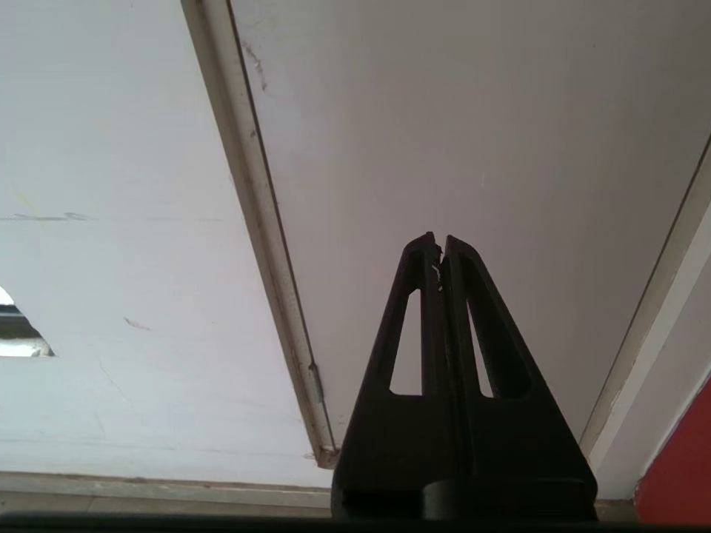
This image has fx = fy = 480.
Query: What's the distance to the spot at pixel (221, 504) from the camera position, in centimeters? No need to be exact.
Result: The spot at pixel (221, 504) sits about 117 cm away.
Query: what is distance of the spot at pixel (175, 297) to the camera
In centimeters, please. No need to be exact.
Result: I'd estimate 73 cm.
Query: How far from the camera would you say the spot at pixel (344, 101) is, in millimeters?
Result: 529 mm from the camera.
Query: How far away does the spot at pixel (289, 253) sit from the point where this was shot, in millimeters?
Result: Roughly 685 mm.
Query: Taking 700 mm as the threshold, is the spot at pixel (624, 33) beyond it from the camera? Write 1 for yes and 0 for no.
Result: 0
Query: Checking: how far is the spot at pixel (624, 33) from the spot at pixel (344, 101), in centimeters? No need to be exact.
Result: It comes to 29 cm.
